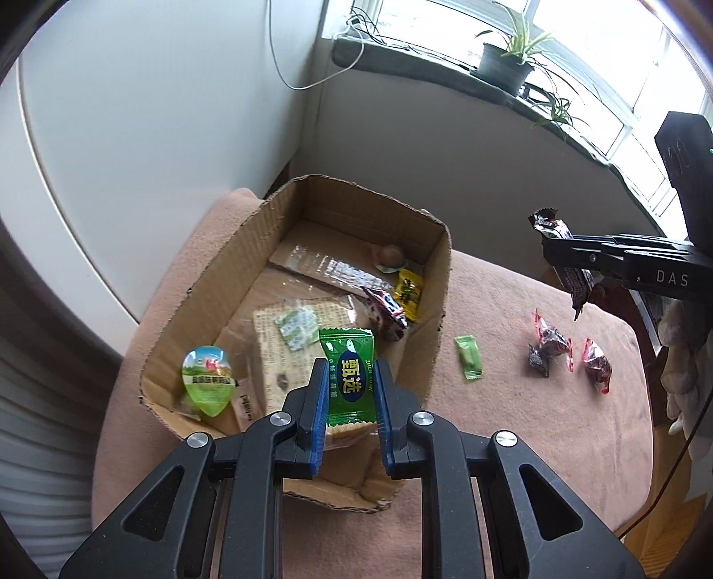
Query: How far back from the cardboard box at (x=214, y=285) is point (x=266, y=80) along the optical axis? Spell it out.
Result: One hundred twenty-two millimetres
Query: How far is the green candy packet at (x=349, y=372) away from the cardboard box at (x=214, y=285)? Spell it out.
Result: One hundred thirty-two millimetres
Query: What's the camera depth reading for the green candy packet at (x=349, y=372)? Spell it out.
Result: One hundred sixteen millimetres
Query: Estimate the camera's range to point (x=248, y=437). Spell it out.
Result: Sixty-eight millimetres
